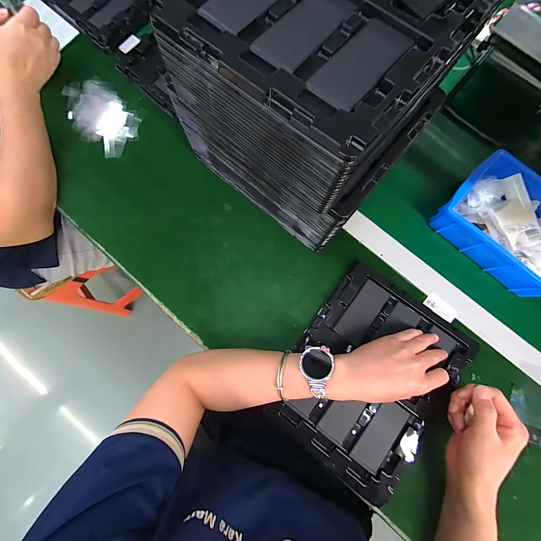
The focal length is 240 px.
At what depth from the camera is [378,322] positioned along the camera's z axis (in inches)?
15.01

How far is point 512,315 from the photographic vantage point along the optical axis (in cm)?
46.4

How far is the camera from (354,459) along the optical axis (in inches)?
13.69

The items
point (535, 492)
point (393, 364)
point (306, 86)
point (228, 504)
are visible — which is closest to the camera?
point (306, 86)

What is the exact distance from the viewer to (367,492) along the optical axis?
13.17 inches

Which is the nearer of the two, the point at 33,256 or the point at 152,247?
the point at 152,247

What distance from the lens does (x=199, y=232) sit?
1.369 feet

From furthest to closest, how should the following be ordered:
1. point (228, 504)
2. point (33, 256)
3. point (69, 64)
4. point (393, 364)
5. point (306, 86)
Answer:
point (33, 256), point (69, 64), point (393, 364), point (228, 504), point (306, 86)

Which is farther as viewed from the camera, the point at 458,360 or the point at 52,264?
the point at 52,264

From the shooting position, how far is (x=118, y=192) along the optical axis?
0.432 metres

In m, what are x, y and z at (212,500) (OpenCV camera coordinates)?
(-0.058, 0.228, 0.243)

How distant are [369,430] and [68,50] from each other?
865mm

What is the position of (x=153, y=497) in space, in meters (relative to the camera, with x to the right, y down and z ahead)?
(-0.103, 0.200, 0.216)

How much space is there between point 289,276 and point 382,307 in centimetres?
15.5

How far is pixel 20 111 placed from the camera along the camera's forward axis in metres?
0.389

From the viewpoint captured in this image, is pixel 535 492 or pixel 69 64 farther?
pixel 69 64

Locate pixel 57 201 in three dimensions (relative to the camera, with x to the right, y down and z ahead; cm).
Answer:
(-37.7, -12.2, 43.3)

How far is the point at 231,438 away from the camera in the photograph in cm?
41.4

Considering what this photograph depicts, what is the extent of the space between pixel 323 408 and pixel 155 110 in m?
0.594

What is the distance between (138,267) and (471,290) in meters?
0.612

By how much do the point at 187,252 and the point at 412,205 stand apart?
0.393 meters

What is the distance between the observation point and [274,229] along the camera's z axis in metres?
0.416

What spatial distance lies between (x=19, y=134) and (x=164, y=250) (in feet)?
0.928
